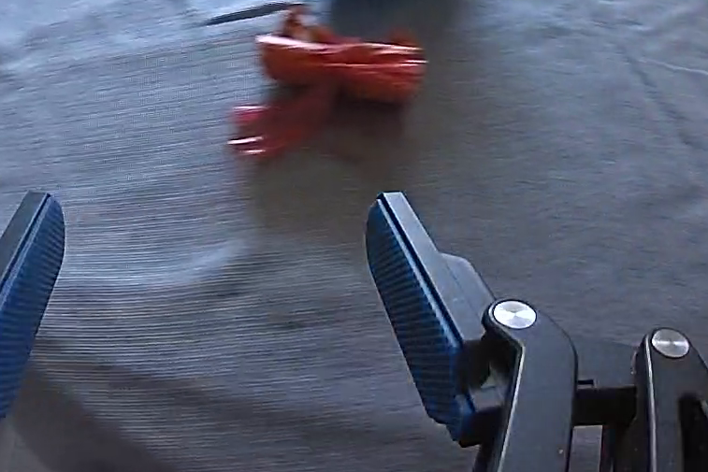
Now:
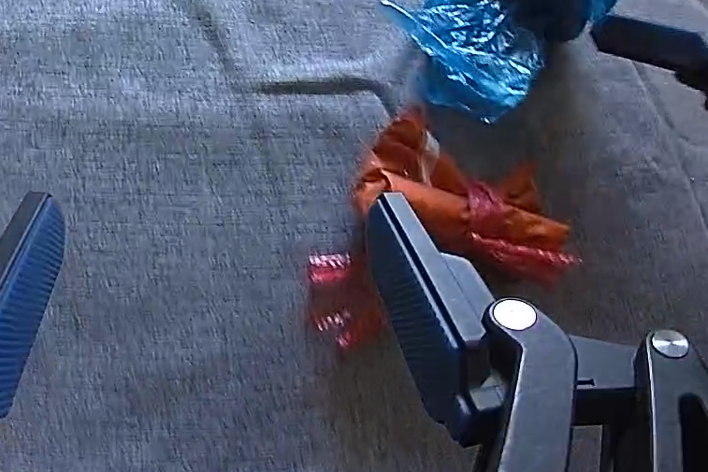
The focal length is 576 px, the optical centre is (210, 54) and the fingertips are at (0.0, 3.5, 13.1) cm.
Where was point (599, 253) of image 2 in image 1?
[493, 86]
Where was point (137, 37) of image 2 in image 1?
[130, 11]
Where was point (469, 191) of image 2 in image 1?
[333, 41]
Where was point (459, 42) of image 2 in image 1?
out of view
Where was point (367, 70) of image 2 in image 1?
out of view
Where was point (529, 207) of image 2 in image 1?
[394, 43]
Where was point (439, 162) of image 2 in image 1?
[315, 29]
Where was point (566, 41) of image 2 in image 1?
out of view
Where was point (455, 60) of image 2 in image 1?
out of view
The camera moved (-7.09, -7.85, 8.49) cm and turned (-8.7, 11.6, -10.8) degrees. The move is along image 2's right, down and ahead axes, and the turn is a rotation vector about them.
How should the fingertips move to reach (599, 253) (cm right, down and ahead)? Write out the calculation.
In image 1: (493, 86)
Lens distortion: too large to triangulate
Depth ≈ 17.0 cm
Right of the camera ≈ 14.6 cm
Down from the camera ≈ 7.4 cm
Offset = (right, down, depth) - fingertips = (14.6, 7.4, 17.0) - (0.0, 3.5, 13.1) = (14.6, 3.9, 3.9) cm
Between the fingers? no
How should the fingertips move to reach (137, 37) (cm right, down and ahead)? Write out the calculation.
In image 1: (130, 11)
Lens distortion: small
Without the rotation = (130, 11) rotated by (8.7, -11.6, 10.8) degrees = (22, -110)
Disparity in y = -110 - 37 = -147 px
Pixels from centre = -110 - 54 = -164 px
Depth = (focal length × move down - pixels from centre × move ahead) / disparity = (576 × (-7.85) - (-164) × 8.49) / (-147) = (-4521.6 - (-1392.36)) / (-147) = -3129.24 / (-147) = 21.3 cm
Right of the camera = (x - centre x) × depth / focal length = (137 - 210) × 21.3 / 576 = -2.7 cm
Down from the camera = (y - centre y) × depth / focal length = (37 - 54) × 21.3 / 576 = -0.6 cm
Offset = (right, down, depth) - fingertips = (-2.7, -0.6, 21.3) - (0.0, 3.5, 13.1) = (-2.7, -4.1, 8.2) cm
Between the fingers? no
